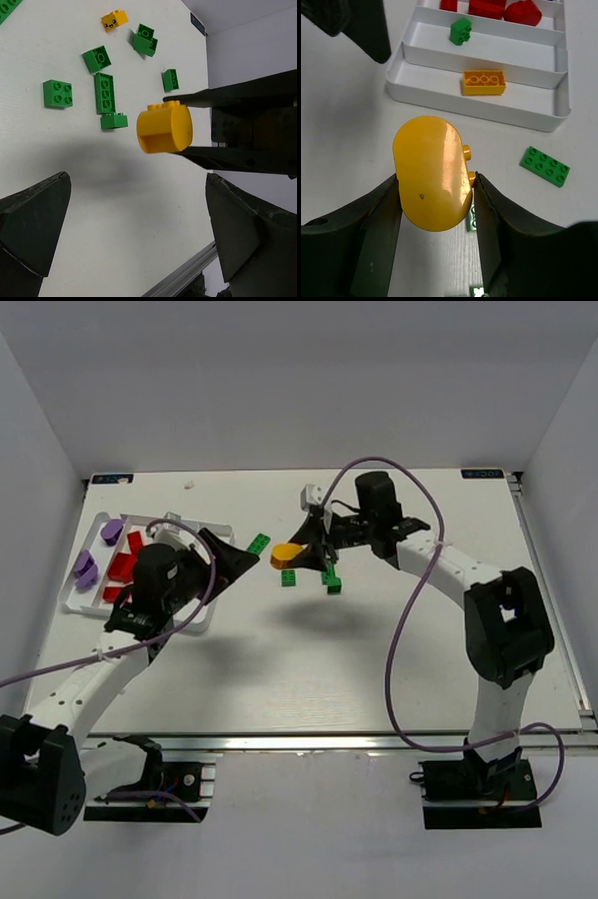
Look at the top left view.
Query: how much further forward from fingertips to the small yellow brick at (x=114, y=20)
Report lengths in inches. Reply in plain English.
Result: The small yellow brick at (x=114, y=20) lies ahead of the gripper tips, along the gripper axis, by 13.3 inches.
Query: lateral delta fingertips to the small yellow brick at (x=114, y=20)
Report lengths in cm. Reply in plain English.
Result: Measured sideways from the fingers, the position of the small yellow brick at (x=114, y=20) is 4.9 centimetres to the left.
